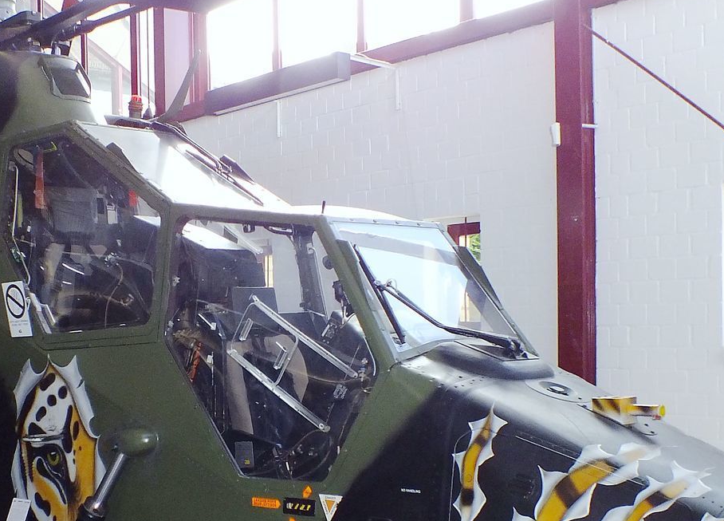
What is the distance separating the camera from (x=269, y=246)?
3958mm

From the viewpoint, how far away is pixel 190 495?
3.28m

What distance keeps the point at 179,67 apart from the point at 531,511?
29.2ft

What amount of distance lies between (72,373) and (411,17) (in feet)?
17.2

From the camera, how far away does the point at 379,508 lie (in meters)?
2.85

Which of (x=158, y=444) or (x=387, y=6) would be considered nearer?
(x=158, y=444)

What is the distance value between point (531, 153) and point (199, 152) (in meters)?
3.31

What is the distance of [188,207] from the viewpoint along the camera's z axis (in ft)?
11.2

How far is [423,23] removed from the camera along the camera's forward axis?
26.4 feet

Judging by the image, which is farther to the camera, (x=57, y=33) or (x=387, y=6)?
(x=387, y=6)

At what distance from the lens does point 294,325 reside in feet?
11.1

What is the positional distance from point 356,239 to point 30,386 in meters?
1.48

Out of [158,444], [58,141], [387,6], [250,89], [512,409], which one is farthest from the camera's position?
[387,6]

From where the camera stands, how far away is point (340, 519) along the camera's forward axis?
2917 millimetres

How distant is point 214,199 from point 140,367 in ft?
2.12

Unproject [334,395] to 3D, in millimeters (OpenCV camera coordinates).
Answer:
(-90, 432, 3256)

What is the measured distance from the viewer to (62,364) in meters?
3.73

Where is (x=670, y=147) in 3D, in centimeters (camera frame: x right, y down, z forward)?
(181, -66, 622)

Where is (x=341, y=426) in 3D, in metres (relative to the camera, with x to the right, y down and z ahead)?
(-0.06, 0.50, 3.09)

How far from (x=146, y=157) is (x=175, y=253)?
0.60 metres

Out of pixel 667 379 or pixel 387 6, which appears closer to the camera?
pixel 667 379

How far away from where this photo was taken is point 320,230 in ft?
10.7

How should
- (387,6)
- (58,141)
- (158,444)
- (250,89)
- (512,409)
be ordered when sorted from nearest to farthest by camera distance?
1. (512,409)
2. (158,444)
3. (58,141)
4. (250,89)
5. (387,6)
